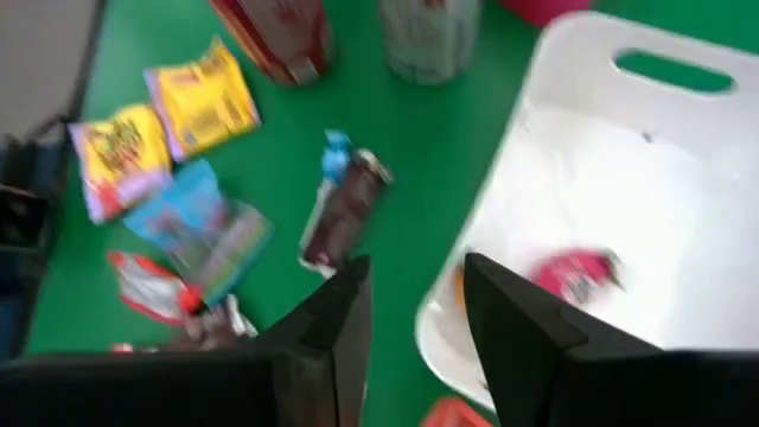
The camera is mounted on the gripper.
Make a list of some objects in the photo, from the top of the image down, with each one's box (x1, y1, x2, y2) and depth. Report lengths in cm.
red soda can: [210, 0, 333, 85], 25.6 cm
silver can: [378, 0, 481, 84], 23.4 cm
white plastic bin: [416, 12, 759, 409], 25.3 cm
yellow snack packet: [145, 38, 260, 161], 29.7 cm
yellow snack packet: [69, 104, 172, 223], 29.3 cm
brown snack bar: [300, 149, 391, 275], 26.2 cm
blue plastic packet: [125, 160, 273, 305], 27.7 cm
red plastic object: [529, 248, 619, 299], 22.3 cm

